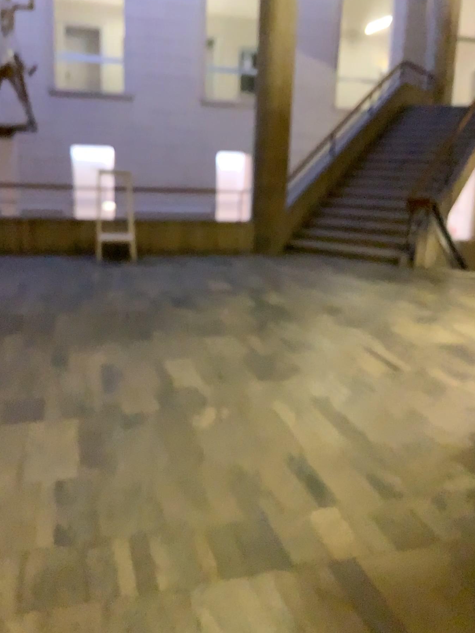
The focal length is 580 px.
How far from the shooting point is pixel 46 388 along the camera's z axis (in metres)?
3.51

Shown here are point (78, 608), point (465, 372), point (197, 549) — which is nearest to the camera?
point (78, 608)

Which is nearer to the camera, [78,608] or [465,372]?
[78,608]

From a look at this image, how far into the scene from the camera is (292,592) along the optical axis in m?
1.92

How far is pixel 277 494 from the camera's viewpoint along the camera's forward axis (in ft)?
8.10

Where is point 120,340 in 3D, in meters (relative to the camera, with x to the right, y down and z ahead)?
(-0.89, 0.19, 4.42)

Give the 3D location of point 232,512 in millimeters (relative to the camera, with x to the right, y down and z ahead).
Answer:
(-21, 788, 2330)

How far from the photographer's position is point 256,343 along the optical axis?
14.8 feet

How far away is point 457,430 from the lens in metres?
3.14

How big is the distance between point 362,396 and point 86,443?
1.67 metres

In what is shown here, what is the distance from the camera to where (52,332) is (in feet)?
15.0

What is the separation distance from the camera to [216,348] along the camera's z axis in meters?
4.34

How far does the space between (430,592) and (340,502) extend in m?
0.55

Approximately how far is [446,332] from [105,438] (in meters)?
3.17

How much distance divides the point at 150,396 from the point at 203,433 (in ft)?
1.87

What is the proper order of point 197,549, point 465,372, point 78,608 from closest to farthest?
point 78,608 → point 197,549 → point 465,372

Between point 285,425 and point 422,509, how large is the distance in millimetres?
914

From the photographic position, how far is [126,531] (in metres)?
2.20

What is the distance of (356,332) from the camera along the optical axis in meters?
4.84

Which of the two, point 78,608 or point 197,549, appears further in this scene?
point 197,549

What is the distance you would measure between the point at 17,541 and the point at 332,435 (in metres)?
1.60

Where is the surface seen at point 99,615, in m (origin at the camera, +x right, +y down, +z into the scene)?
(-0.43, 0.93, 1.80)
